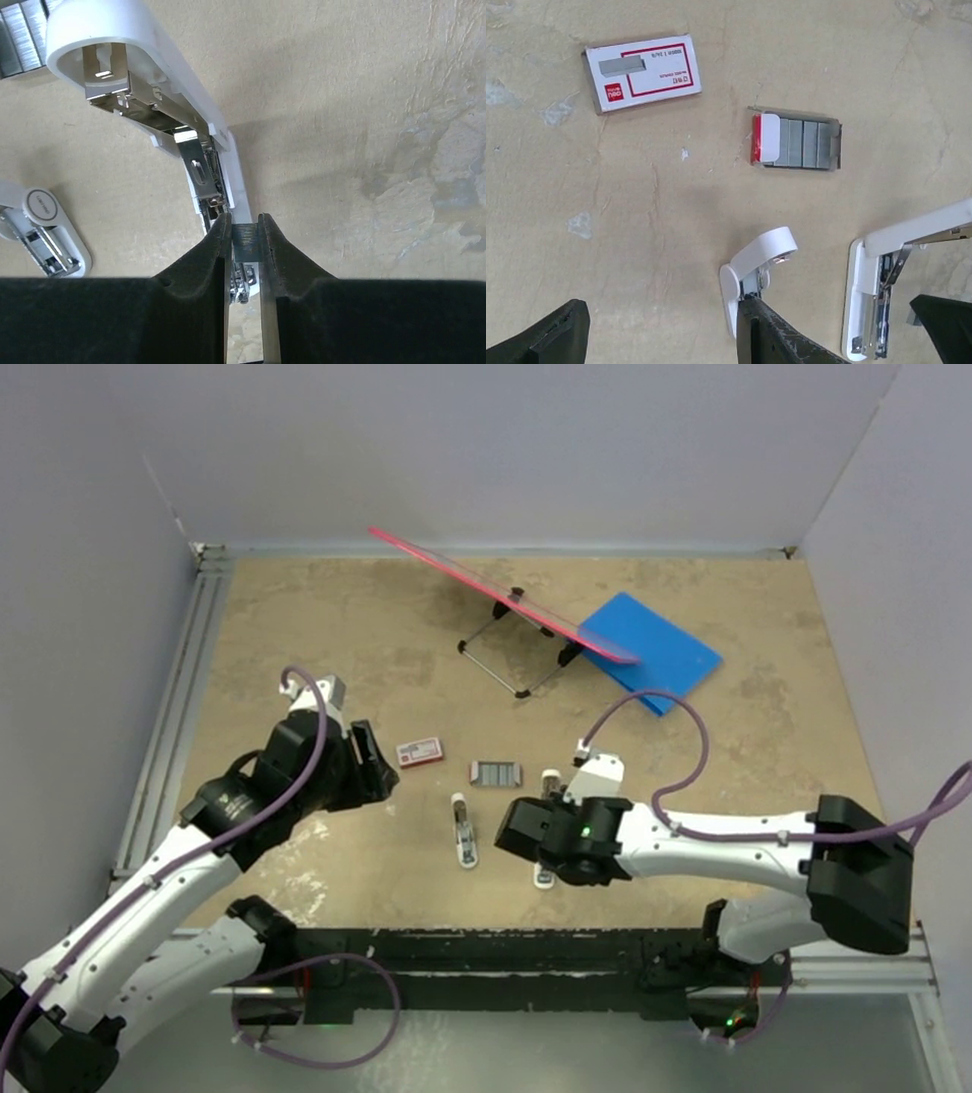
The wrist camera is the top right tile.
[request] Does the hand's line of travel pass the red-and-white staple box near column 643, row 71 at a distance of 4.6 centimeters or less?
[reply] Yes.
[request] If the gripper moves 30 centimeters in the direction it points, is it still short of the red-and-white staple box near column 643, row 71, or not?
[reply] No.
